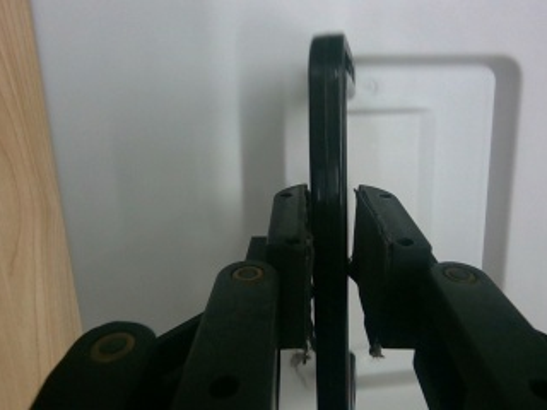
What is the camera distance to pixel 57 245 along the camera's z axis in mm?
264

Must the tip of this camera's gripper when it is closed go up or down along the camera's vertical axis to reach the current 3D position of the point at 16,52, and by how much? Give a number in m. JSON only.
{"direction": "up", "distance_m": 0.102}

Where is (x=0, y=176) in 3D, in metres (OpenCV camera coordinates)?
(-0.178, -0.019, 0.254)

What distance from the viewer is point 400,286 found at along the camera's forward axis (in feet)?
0.245

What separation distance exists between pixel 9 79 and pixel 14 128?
30mm

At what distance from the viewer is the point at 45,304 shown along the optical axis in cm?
27.2

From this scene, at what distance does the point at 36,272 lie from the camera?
0.877 feet

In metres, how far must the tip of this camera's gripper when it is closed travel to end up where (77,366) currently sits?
0.075

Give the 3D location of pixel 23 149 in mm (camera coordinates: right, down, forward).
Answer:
(-162, -36, 251)

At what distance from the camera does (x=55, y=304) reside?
0.894 feet

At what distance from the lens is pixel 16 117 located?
0.247 meters

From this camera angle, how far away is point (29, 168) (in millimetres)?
253

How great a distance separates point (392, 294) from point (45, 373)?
302 mm

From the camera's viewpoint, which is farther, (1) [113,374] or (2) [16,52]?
(2) [16,52]

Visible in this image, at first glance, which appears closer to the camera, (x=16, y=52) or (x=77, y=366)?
(x=77, y=366)

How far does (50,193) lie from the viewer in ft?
0.843

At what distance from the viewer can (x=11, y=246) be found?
263mm

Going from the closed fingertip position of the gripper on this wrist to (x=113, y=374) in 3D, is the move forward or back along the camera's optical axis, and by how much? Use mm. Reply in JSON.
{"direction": "back", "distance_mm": 59}

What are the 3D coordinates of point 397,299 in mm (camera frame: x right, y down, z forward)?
(26, 20, 75)

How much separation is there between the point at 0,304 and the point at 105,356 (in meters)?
0.275

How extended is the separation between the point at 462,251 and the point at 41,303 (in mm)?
277

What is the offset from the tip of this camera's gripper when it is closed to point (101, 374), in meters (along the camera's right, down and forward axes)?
(-0.041, 0.016, -0.059)

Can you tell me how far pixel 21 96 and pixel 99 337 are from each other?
0.798ft

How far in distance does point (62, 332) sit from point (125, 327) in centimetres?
26.0
